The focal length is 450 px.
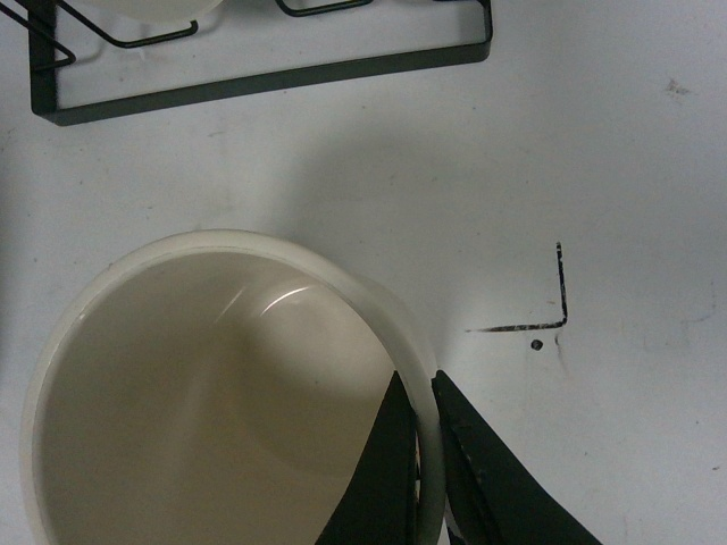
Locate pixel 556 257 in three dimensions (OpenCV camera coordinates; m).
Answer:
(0.081, -0.009, 0.191)

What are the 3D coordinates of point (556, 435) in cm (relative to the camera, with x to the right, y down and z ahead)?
(7.9, 6.5, 18.6)

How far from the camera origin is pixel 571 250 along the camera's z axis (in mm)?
190

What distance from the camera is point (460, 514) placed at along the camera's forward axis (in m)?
0.076

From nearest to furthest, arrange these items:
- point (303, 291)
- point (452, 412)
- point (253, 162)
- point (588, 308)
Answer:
point (452, 412) → point (303, 291) → point (588, 308) → point (253, 162)

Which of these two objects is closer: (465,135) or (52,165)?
(465,135)

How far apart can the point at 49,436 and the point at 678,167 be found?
232 millimetres

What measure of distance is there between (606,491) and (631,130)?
0.493 ft

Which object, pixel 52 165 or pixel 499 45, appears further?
pixel 52 165

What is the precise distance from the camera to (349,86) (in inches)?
8.30

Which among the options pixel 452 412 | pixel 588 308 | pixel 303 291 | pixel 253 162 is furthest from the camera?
pixel 253 162

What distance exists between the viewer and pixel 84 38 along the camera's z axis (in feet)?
0.743

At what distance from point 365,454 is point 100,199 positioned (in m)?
0.216

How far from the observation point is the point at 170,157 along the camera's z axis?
222 mm

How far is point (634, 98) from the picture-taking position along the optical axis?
19.1 centimetres

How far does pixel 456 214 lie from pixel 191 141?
5.24 inches

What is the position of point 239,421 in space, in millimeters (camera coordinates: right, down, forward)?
(-44, 51, 159)

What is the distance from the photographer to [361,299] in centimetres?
8.4

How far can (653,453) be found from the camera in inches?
7.07

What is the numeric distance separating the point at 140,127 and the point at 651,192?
0.240 m

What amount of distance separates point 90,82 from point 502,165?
20.7 cm

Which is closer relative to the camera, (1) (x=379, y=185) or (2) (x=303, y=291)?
(2) (x=303, y=291)

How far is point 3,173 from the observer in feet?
0.782
